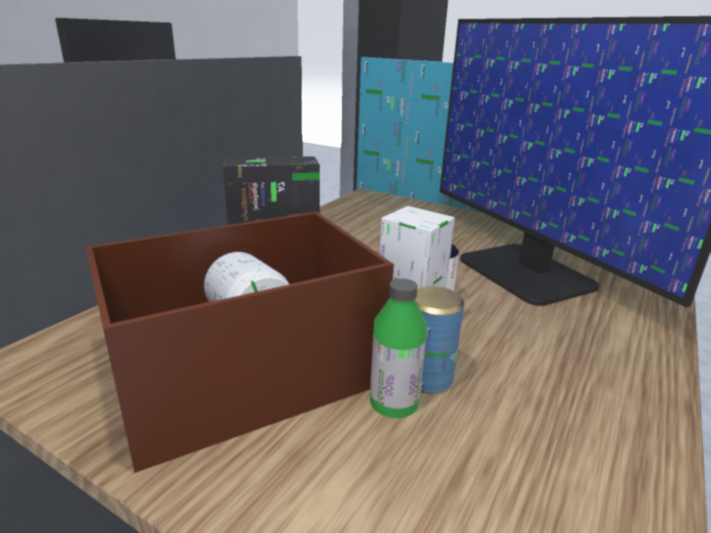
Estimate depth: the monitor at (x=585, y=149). 30.7 inches
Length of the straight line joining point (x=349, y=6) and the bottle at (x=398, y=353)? 97.0 inches
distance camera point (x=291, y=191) 34.2 inches
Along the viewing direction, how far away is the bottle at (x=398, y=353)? 21.2 inches
